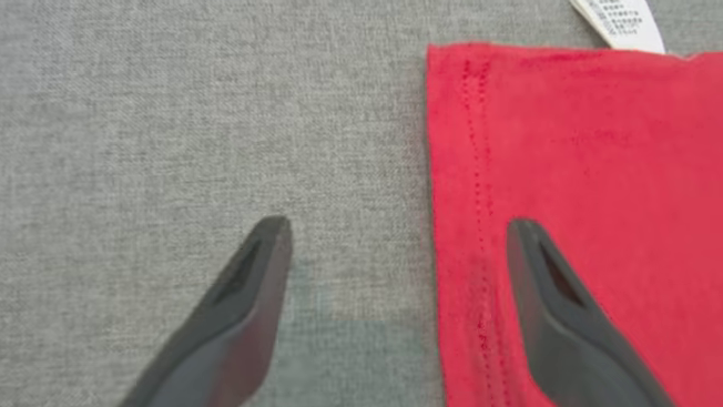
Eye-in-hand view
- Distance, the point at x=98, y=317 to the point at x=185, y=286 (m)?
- The point at x=98, y=317 and the point at x=185, y=286 are 0.022 m apart.
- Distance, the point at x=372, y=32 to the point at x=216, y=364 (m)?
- The point at x=372, y=32 and the point at x=216, y=364 are 0.118 m apart.
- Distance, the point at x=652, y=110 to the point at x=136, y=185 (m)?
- The point at x=652, y=110 and the point at x=136, y=185 are 0.154 m apart.
